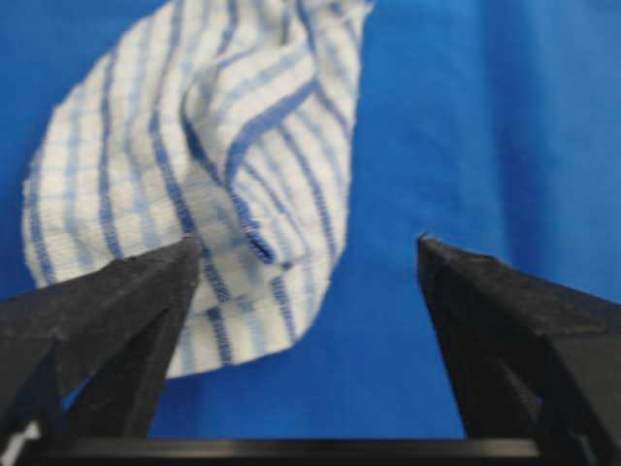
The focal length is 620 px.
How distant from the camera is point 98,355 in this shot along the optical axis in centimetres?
10.5

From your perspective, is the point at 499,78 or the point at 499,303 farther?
the point at 499,78

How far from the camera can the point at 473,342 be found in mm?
136

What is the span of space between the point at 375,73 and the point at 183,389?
176 millimetres

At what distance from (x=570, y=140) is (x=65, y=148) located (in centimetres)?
22.8

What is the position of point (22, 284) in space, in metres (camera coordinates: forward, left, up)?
(0.257, 0.116, -0.024)

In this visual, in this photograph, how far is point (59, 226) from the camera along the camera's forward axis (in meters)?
0.227

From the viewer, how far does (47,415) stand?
0.090 metres

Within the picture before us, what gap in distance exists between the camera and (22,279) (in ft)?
0.850

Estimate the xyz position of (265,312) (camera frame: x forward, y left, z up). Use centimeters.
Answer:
(22.3, 1.2, -3.0)

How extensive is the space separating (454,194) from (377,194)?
1.37 inches

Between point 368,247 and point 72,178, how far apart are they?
12.4cm

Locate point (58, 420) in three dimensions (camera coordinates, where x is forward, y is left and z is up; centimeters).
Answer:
(9.3, 3.6, -2.9)

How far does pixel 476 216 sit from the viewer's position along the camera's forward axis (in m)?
0.274

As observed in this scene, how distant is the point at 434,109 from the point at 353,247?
0.278ft

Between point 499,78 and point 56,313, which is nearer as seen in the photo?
point 56,313

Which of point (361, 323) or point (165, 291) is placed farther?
point (361, 323)

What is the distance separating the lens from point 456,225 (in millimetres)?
272

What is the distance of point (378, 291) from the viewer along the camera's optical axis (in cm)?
25.9

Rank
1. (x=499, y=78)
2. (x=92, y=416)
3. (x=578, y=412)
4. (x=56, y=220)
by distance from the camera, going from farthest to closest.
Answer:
(x=499, y=78) > (x=56, y=220) > (x=92, y=416) > (x=578, y=412)

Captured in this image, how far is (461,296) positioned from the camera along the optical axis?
0.416 feet

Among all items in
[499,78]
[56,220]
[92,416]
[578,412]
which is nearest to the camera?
[578,412]

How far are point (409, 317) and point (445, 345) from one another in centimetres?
11.5
